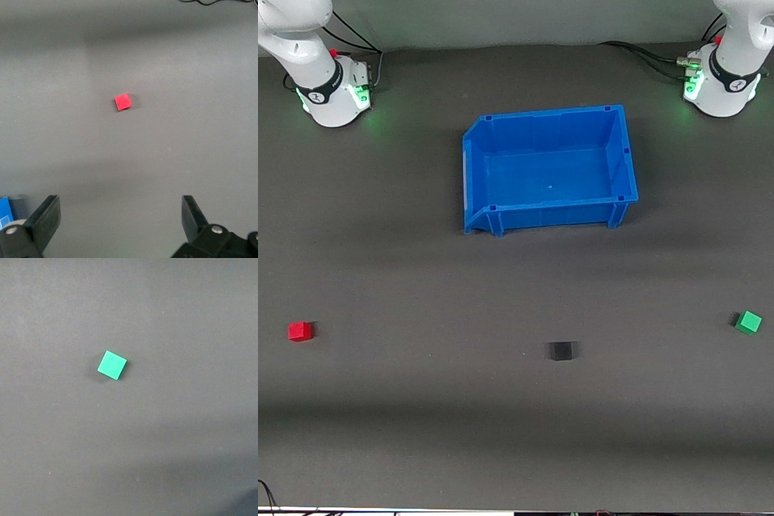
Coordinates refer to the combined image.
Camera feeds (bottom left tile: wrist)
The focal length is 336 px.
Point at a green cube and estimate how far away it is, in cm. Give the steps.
Position in the image: (112, 365)
Endpoints: (101, 359), (122, 370)
Size in pixels = √((122 - 101)² + (370 - 359)²) = 24 px
Actual size ≈ 3.9 cm
Distance = focal length · actual size / size in pixels = 336 · 3.9 / 24 = 54.6 cm
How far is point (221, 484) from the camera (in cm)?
60.7
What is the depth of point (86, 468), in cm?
60.6
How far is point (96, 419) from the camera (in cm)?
58.8
